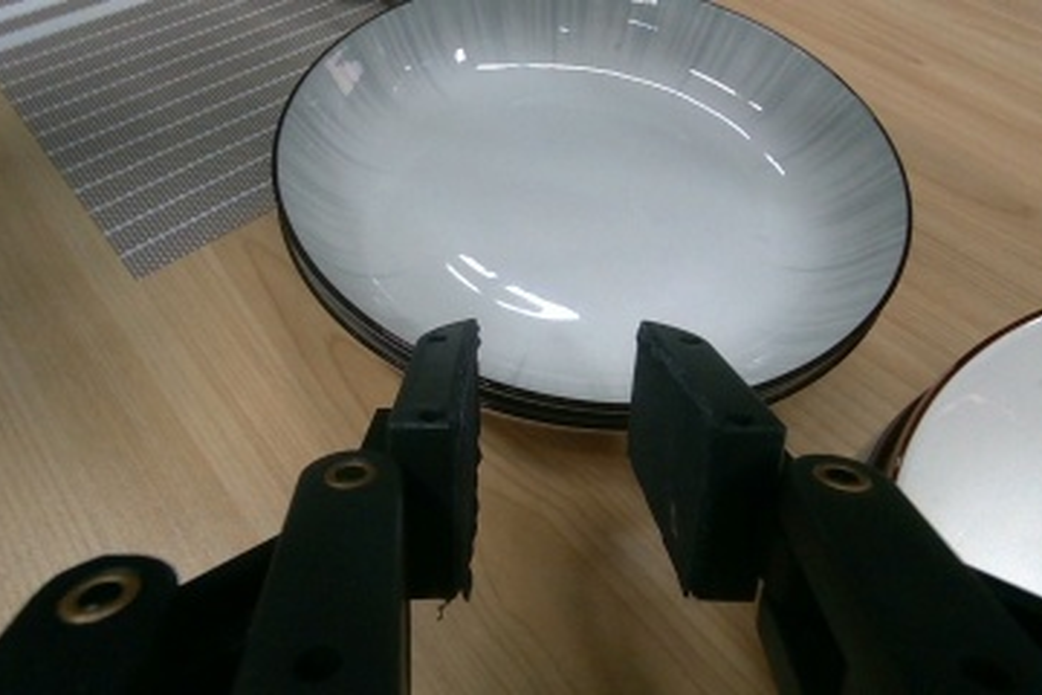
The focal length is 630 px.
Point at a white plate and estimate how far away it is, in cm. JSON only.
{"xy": [574, 166], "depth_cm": 21.5}
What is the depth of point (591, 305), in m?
0.187
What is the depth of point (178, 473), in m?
0.162
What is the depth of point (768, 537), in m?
0.076
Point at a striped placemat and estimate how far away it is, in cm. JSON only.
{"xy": [149, 82], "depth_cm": 25.1}
